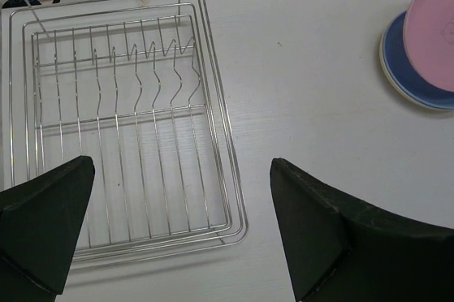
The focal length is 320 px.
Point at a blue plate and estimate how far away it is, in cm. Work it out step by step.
Pixel: (421, 92)
Edge pixels: (386, 29), (437, 108)
Apparent size = sqrt((437 - 386)^2 + (108 - 29)^2) = 94 px
Actual size: about 16.3 cm
Depth = focal length * actual size / apparent size = 320 * 16.3 / 94 = 55.5 cm
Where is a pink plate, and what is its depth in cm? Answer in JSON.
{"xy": [430, 20], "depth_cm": 52.7}
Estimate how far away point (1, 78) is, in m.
0.55
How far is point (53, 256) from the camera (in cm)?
11.0
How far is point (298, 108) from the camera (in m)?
0.56
